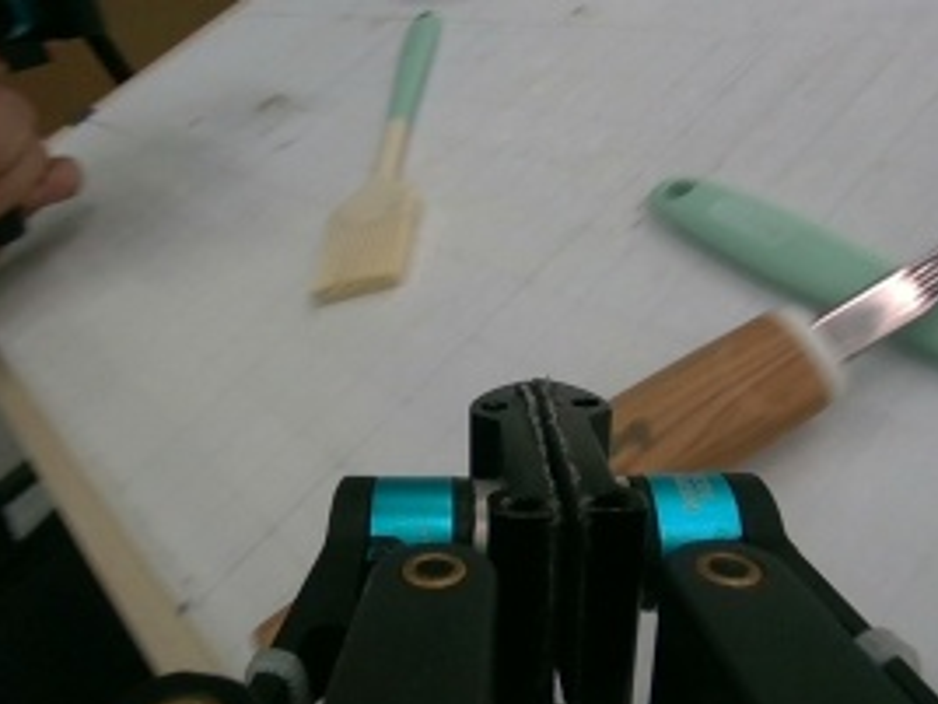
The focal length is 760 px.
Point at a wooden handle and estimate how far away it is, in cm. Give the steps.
Location: (708, 411)
Opposite edges: (687, 354), (748, 456)
Size in the image = sqrt((748 - 687)^2 + (456 - 354)^2) = 119 px
Physical size: about 2.4 cm
Depth = focal length * physical size / size in the image = 760 * 2.4 / 119 = 15.3 cm
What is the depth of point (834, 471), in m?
0.14
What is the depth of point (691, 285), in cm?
18.6
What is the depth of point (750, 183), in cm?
20.1
